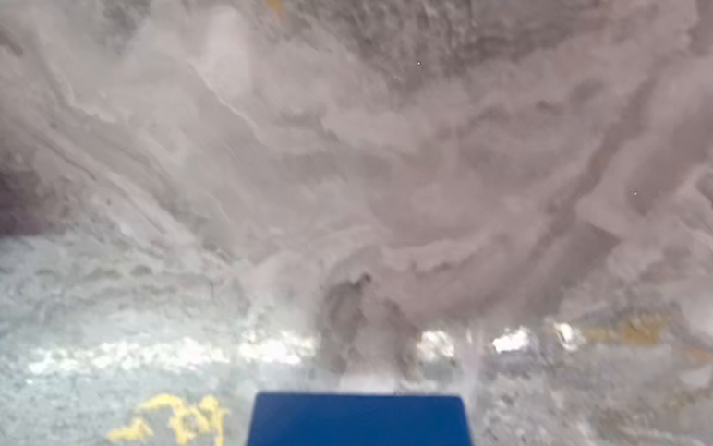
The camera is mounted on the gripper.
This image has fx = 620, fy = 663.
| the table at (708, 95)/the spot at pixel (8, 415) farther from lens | the spot at pixel (8, 415) |
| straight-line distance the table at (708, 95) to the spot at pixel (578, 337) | 52 millimeters |
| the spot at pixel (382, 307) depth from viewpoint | 133 millimeters |
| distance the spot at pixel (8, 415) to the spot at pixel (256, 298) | 65 millimeters |
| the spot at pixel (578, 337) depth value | 134 millimeters |
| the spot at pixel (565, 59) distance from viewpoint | 117 millimeters |
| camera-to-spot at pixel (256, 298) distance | 133 millimeters |
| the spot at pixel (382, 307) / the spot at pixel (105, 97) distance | 69 millimeters |
